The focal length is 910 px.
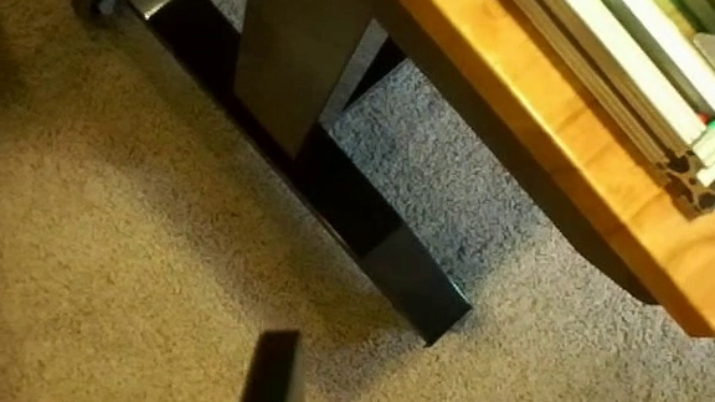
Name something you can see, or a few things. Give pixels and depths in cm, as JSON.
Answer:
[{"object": "wooden table", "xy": [706, 283], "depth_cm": 45.9}]

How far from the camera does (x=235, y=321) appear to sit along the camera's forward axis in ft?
3.647

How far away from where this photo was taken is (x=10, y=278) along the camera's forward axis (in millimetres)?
1077

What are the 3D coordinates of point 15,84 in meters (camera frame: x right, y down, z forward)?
(-0.410, -0.138, 1.114)

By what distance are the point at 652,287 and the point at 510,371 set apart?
2.328 ft

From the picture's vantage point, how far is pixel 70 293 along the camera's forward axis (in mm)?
1085

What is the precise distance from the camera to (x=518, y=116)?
469mm

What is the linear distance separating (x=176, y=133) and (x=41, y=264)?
0.740 feet

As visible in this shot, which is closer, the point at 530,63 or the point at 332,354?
the point at 530,63

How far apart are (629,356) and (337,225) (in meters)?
0.447

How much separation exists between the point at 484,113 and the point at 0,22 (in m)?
0.808

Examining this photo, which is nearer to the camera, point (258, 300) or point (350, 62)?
point (350, 62)

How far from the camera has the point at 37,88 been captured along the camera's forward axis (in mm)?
1118

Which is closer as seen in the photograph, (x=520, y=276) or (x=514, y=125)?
(x=514, y=125)

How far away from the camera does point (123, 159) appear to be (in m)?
1.121

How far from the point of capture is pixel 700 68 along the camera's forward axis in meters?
0.433

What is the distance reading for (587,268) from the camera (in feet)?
3.932

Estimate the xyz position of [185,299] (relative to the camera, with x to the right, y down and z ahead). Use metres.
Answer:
(-0.209, 0.121, 1.106)
